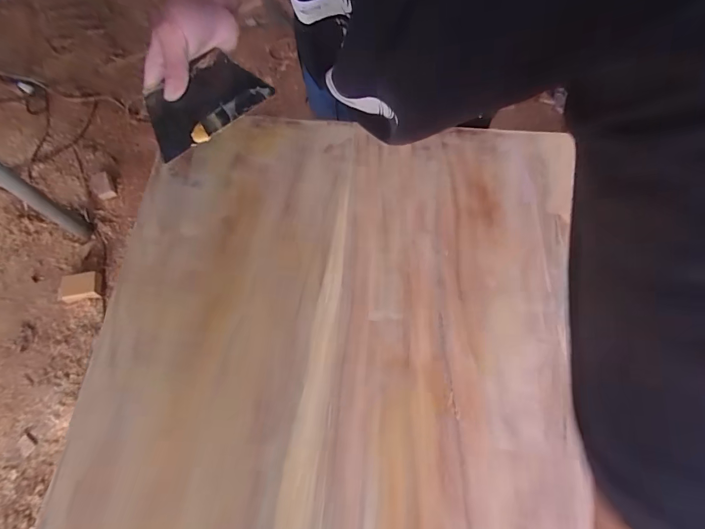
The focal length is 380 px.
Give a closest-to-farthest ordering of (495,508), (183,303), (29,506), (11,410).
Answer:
(495,508)
(183,303)
(29,506)
(11,410)

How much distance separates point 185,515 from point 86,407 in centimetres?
13.6

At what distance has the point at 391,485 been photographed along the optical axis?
33.5 centimetres

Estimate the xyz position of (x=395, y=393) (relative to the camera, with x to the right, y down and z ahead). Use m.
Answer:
(0.042, 0.126, 0.366)

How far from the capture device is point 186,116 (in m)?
0.35

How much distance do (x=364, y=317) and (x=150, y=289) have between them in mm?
231

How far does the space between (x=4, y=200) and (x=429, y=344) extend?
181.5 centimetres

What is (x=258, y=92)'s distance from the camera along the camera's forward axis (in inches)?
13.39

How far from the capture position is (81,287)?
1202mm

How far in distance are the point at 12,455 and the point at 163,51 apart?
1.33 metres

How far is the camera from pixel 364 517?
324 mm

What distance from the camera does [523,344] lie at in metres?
0.38

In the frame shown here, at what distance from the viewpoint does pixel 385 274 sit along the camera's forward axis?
41.2 centimetres

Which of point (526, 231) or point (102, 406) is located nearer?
point (102, 406)

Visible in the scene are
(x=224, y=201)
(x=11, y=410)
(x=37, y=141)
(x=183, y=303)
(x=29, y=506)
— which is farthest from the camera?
(x=37, y=141)

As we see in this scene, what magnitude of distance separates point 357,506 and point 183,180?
1.301 ft

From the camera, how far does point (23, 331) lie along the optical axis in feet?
4.05

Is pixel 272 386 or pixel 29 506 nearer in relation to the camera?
pixel 272 386

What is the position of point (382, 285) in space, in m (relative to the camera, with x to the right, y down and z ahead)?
(0.033, 0.023, 0.406)

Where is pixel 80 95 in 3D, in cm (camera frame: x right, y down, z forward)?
(-114.6, -71.4, 158.3)

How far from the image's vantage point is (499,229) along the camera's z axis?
433 mm

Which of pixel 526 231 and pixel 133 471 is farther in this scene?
pixel 526 231

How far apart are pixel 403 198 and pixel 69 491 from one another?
430 mm
